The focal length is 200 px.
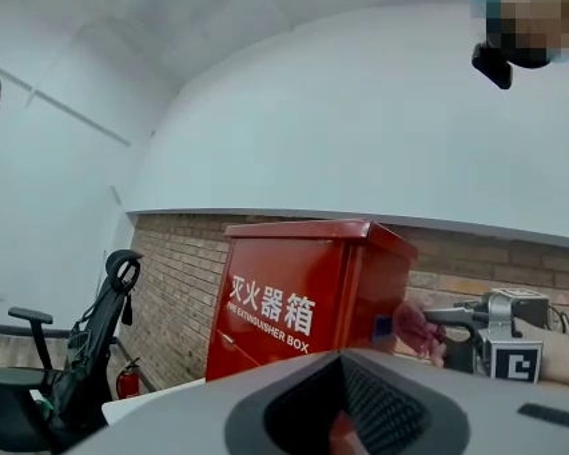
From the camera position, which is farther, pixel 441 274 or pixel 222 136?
pixel 222 136

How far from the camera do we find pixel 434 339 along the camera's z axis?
193 millimetres

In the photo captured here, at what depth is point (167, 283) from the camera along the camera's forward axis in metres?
1.368

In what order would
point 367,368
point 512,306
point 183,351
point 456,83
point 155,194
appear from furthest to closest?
point 155,194 → point 183,351 → point 456,83 → point 512,306 → point 367,368

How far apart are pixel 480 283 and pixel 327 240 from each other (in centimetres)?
59.7

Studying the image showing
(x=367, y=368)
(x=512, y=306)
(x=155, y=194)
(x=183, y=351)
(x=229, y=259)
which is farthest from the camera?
(x=155, y=194)

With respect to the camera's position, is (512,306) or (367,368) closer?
(367,368)

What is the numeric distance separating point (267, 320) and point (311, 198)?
0.498m

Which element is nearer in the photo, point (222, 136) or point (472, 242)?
point (472, 242)

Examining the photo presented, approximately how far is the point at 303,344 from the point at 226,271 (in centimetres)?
26.3

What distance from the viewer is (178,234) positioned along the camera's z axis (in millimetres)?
1450

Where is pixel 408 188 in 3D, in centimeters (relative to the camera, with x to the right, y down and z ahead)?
(35.8, -12.4, 51.9)

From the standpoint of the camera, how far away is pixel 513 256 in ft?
1.215

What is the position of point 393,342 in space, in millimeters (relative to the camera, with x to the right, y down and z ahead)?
(160, 178, 247)

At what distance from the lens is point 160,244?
5.194ft

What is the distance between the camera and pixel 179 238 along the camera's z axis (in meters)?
1.423

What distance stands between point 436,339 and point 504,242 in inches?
21.62

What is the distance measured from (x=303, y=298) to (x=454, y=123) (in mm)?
724

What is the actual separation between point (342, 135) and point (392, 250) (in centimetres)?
60.8

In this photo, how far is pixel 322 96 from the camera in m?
0.828

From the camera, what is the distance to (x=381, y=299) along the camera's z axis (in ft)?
0.725

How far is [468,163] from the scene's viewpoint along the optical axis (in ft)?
1.408

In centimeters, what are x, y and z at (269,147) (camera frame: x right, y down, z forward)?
(-7.7, -35.9, 90.4)
